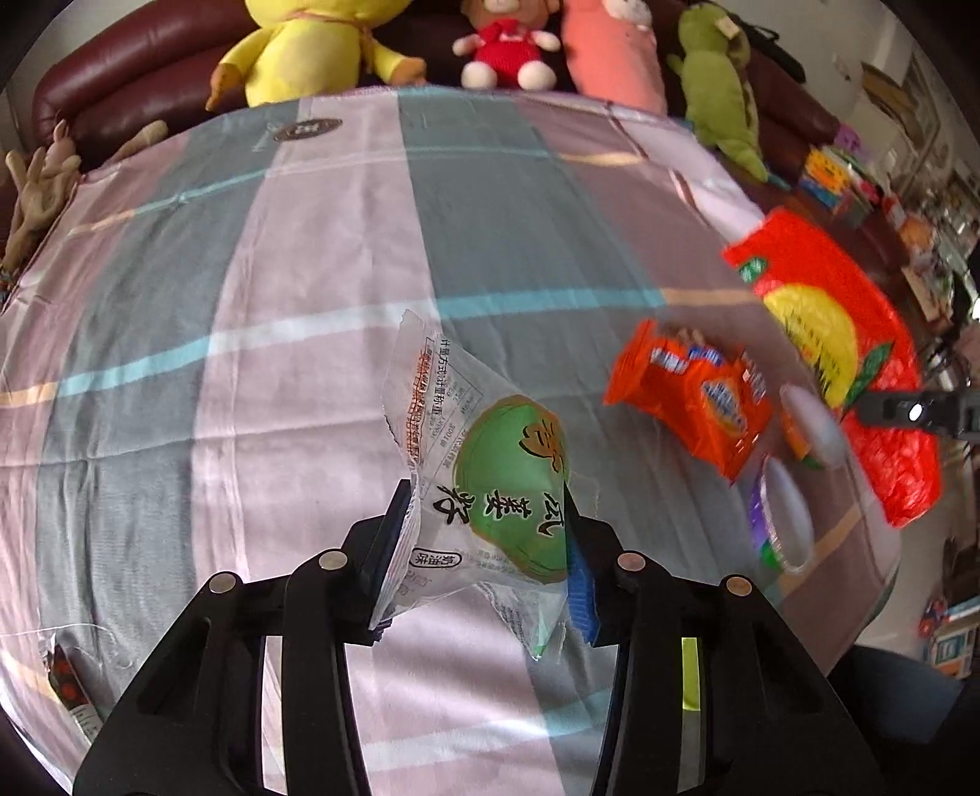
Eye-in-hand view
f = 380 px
For a two-finger grasp, how wide is the green round packet?

~2.7 centimetres.

From this vantage point, how far off is the green round packet?

~9.5 centimetres.

